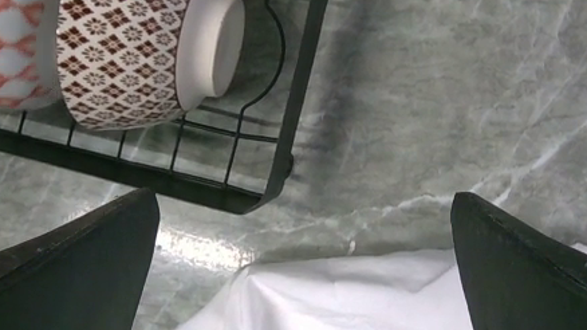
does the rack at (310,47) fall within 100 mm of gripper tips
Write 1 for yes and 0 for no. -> 0
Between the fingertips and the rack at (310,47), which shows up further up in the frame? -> the rack at (310,47)
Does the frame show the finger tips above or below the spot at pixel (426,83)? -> below
